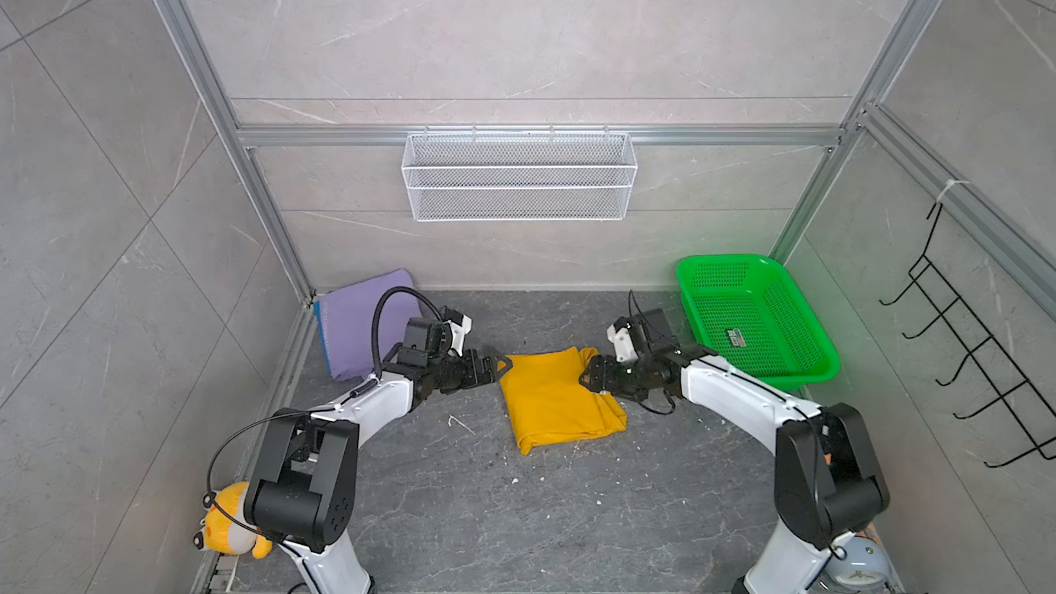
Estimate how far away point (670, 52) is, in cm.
83.2
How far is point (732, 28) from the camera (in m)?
0.807
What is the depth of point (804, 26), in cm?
80.6
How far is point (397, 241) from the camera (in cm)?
114.7
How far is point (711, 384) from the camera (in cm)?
62.2
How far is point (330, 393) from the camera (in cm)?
103.6
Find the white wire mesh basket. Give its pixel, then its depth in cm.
(442, 182), 90.0 cm
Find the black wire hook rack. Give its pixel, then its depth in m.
(984, 359), 0.696 m
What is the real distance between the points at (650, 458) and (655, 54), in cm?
74.5
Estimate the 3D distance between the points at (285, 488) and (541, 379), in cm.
60.7
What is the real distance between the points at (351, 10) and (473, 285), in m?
0.638
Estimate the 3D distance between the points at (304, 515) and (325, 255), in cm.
81.9
